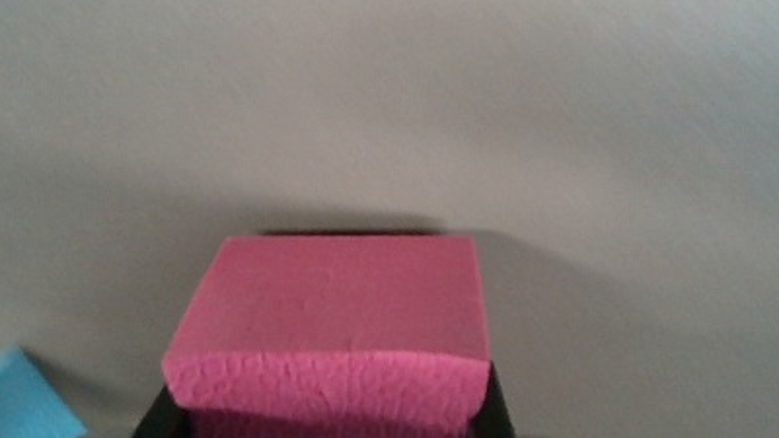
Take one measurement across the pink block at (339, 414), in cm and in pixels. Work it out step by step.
Real span ~ 4.8 cm
Edges: (193, 414), (472, 414)
Span in the image = 472 - 193 = 279 px
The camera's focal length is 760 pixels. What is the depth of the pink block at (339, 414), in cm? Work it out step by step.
Distance = focal length * real span / span in the image = 760 * 4.8 / 279 = 13.1 cm
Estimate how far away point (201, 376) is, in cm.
12.7
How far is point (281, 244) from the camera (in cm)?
16.7
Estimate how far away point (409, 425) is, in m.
0.128
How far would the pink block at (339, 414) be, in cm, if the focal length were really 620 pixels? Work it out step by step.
Distance = focal length * real span / span in the image = 620 * 4.8 / 279 = 10.7 cm
